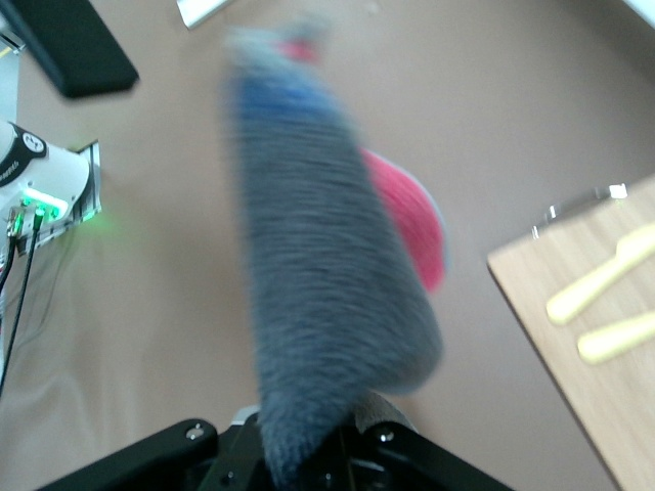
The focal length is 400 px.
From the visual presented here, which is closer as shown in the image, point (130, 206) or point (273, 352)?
point (273, 352)

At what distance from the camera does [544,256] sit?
459mm

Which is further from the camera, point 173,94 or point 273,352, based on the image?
point 173,94

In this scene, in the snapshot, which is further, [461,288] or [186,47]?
[186,47]

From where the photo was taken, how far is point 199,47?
0.844m

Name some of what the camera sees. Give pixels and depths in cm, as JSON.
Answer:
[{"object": "wooden cutting board", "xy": [583, 317], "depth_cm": 42.2}]

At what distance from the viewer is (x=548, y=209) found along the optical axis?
48.1 cm

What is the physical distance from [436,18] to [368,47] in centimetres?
11.7

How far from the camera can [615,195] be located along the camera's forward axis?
457 millimetres

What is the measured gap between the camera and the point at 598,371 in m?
0.401

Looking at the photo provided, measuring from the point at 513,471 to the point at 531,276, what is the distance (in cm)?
20.8

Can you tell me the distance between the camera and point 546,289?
445 millimetres

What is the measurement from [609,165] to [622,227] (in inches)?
3.28

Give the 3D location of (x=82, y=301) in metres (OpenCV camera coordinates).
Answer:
(-0.448, 0.098, 0.711)

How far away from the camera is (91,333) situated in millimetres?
676

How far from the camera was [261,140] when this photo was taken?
6.03 inches

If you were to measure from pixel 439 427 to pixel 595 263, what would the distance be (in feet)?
0.826

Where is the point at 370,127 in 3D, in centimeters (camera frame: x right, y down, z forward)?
(6.4, -18.7, 61.7)
